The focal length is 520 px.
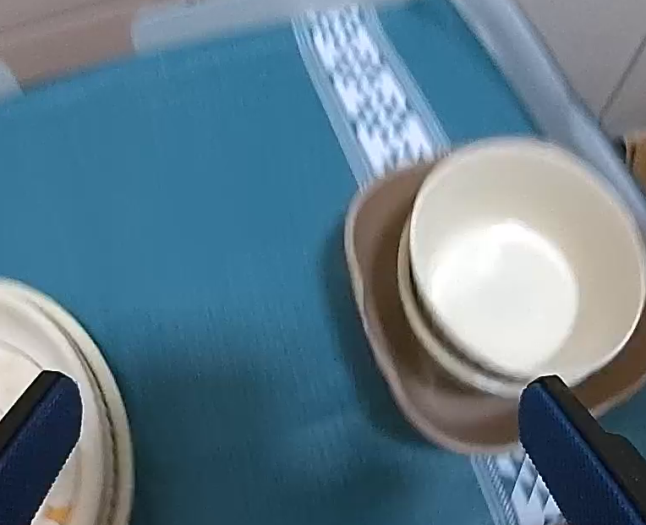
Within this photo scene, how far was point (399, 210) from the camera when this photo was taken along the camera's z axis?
232 millimetres

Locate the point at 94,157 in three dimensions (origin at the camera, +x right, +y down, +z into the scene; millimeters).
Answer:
(-145, -67, 298)

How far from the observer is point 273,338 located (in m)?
0.26

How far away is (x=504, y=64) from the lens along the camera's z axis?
311 millimetres

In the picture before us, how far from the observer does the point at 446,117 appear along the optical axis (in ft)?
1.05

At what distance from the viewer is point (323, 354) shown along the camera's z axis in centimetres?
25.5

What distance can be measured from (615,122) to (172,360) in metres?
0.84

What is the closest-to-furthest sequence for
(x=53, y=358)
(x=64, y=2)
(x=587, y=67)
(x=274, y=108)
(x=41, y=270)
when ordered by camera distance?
(x=53, y=358) → (x=41, y=270) → (x=274, y=108) → (x=587, y=67) → (x=64, y=2)

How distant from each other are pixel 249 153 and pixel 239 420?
0.16m

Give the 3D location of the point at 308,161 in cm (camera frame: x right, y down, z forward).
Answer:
(-0.9, -6.0, 30.4)

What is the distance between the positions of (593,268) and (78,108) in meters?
0.33

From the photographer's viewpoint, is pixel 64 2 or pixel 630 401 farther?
pixel 64 2

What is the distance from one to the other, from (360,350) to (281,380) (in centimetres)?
4.2

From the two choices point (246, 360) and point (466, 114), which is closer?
point (246, 360)

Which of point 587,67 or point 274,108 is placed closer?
point 274,108

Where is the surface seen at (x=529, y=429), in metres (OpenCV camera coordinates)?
(0.045, 0.036, 0.100)

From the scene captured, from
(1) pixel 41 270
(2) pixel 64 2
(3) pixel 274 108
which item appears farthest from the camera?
(2) pixel 64 2

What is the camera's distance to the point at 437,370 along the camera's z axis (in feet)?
0.67

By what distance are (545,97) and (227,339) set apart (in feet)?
0.77

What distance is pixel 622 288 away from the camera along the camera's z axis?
19.6 cm

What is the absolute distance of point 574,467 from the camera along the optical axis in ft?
0.26

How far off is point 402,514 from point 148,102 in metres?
0.29

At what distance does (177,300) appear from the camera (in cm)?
26.4
